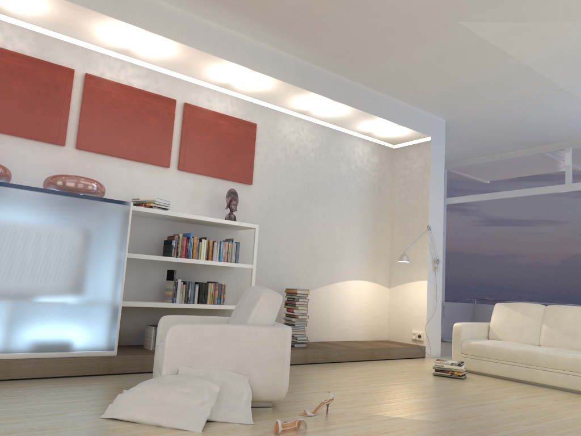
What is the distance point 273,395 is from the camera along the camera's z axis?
3.55 metres

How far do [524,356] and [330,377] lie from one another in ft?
7.13

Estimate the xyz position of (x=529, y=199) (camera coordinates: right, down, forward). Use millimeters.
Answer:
(6241, -481, 13131)

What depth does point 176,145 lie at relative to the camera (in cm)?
575

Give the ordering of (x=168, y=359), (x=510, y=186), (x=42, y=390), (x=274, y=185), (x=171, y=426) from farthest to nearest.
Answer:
(x=510, y=186), (x=274, y=185), (x=42, y=390), (x=168, y=359), (x=171, y=426)

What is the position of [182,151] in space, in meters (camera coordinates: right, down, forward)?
(-1.23, -0.76, 5.75)

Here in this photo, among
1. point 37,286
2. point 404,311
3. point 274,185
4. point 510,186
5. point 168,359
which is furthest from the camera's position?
point 510,186

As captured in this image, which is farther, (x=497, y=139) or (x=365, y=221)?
(x=497, y=139)

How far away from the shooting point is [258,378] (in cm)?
351

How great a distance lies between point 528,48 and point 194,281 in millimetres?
4386

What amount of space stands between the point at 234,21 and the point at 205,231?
235cm

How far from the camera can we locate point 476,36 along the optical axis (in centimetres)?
525

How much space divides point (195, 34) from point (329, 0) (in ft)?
4.67

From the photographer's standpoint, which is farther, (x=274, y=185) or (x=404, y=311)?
(x=404, y=311)

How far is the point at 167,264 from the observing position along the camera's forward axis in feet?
18.3

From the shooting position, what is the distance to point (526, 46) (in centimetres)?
540

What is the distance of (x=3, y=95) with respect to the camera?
184 inches

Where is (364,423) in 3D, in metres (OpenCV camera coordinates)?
(0.49, 1.37, 3.36)

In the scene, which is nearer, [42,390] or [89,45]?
[42,390]

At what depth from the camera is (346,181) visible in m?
7.38

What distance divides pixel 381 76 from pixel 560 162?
496 centimetres

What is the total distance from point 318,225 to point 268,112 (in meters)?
1.68

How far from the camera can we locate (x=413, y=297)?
7.40m
